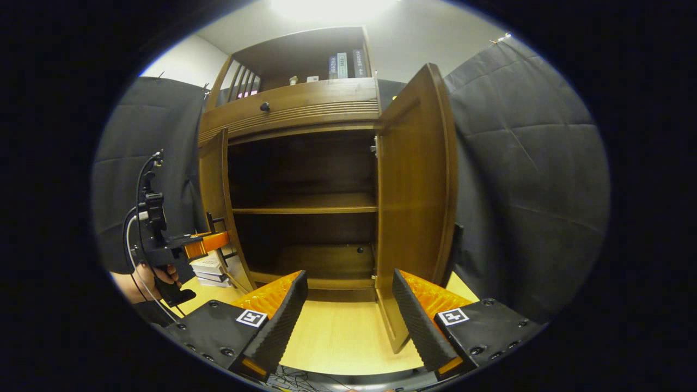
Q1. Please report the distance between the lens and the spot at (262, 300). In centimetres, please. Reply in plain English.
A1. Seen from the camera, the spot at (262, 300) lies at a depth of 8.6 centimetres.

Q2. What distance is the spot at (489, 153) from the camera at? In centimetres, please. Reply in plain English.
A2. The estimated depth of the spot at (489, 153) from the camera is 64.6 centimetres.

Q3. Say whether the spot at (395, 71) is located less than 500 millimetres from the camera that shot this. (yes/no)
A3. No.

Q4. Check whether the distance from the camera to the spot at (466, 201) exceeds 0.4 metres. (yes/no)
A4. Yes.

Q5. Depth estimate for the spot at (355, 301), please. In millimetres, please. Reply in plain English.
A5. The depth of the spot at (355, 301) is 524 millimetres.

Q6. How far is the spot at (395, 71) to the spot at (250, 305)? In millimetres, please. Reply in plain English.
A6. Taking depth into account, the spot at (395, 71) and the spot at (250, 305) are 1770 millimetres apart.

